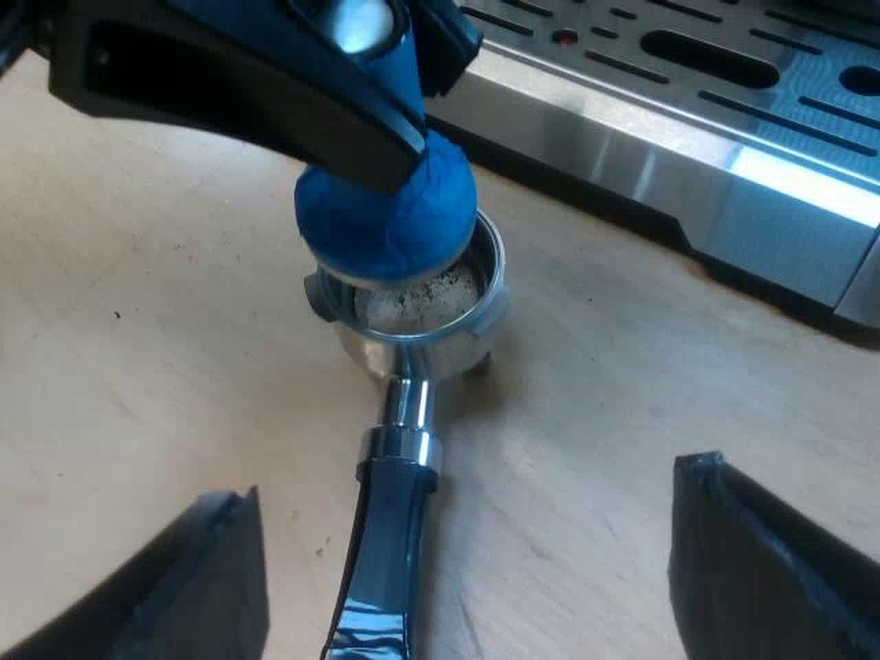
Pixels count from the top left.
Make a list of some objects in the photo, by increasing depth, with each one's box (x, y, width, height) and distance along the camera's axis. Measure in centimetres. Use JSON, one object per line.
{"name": "metal portafilter", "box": [305, 212, 204, 448], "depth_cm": 24.8}
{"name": "silver espresso machine", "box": [428, 0, 452, 327], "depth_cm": 30.6}

